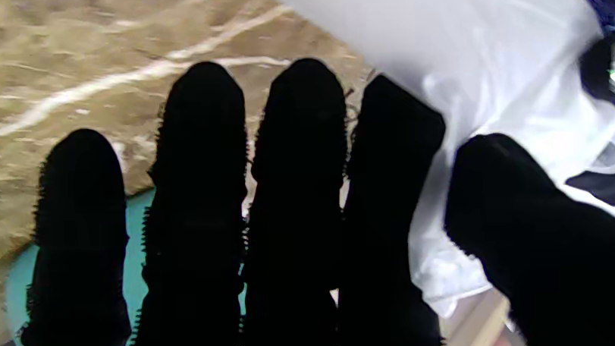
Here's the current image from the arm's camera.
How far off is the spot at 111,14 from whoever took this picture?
14 centimetres

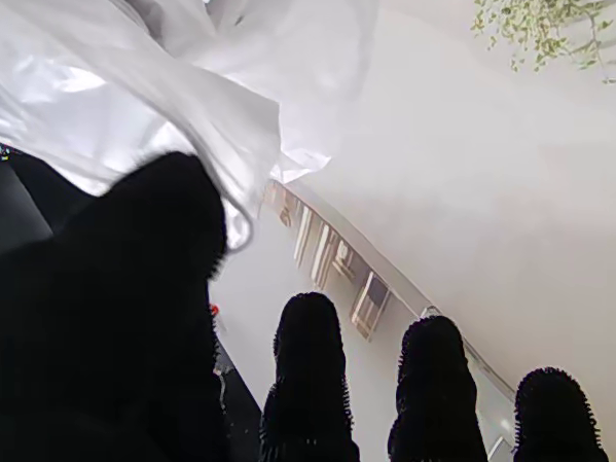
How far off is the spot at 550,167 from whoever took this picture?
67 centimetres

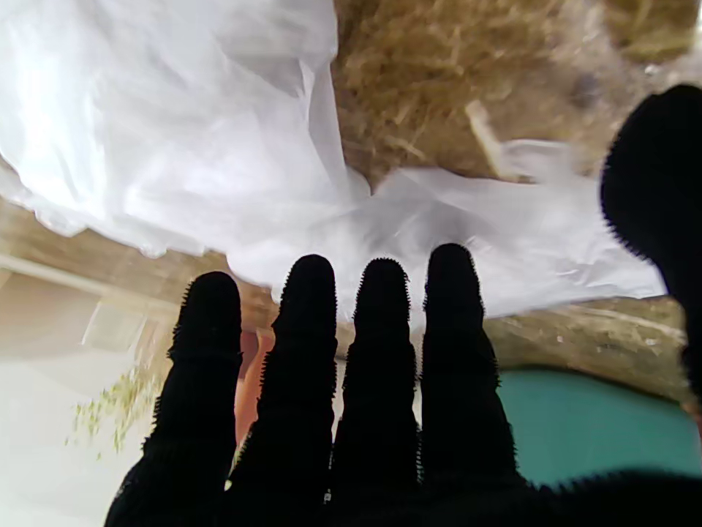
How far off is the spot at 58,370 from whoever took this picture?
57 centimetres

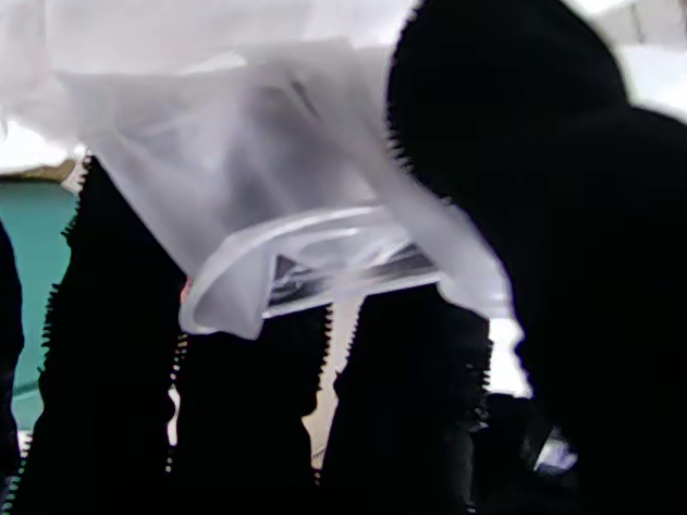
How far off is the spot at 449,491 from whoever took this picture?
10 centimetres

